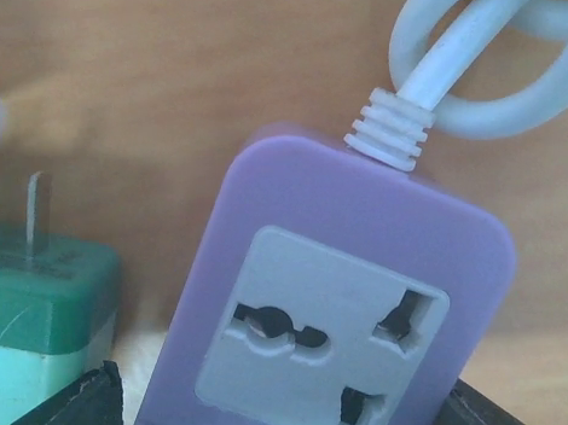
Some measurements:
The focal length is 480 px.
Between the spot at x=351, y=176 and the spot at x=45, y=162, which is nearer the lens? The spot at x=351, y=176
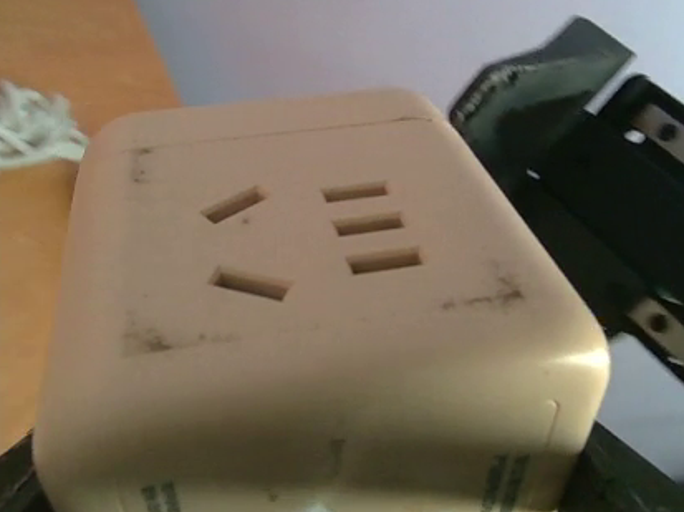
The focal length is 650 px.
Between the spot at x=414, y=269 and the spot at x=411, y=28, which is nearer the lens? The spot at x=414, y=269
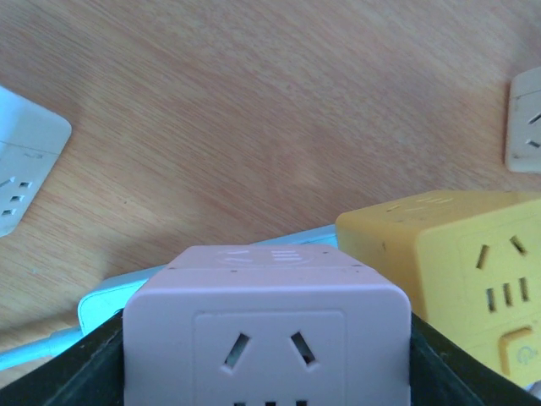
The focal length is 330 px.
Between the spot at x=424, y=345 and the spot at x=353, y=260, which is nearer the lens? The spot at x=424, y=345
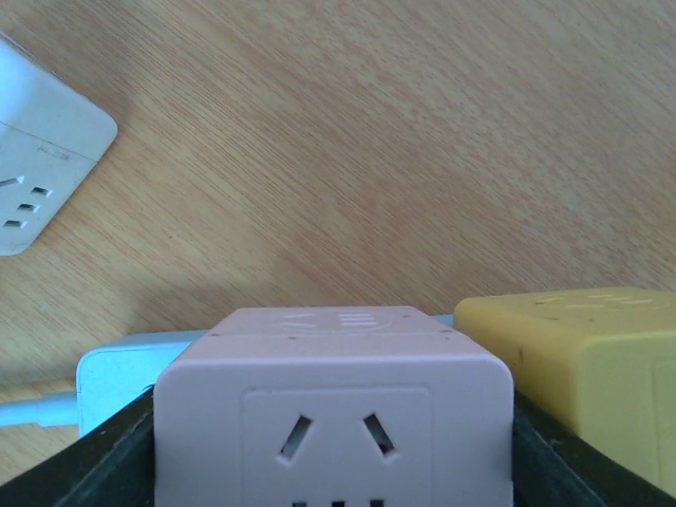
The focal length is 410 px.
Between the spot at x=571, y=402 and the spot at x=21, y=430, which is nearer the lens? The spot at x=571, y=402
